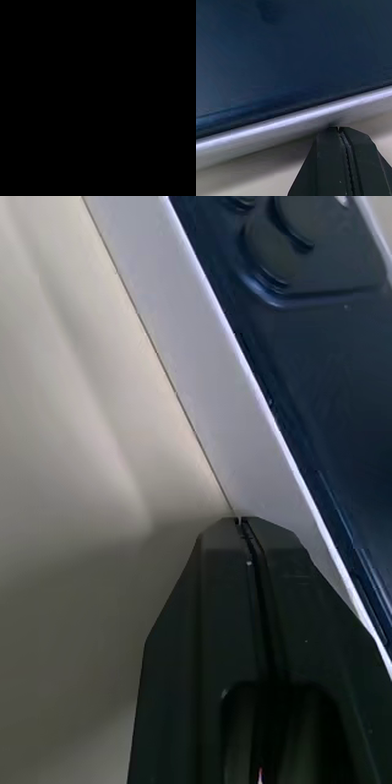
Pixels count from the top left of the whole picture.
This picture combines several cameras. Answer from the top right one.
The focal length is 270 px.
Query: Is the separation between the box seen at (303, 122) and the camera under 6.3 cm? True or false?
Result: false
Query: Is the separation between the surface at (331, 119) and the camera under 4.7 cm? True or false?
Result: false
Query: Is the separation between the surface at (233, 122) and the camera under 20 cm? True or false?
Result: true
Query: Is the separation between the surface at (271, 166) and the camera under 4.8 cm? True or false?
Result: false
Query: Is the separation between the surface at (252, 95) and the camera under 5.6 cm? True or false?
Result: false
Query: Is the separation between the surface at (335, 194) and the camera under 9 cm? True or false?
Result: true
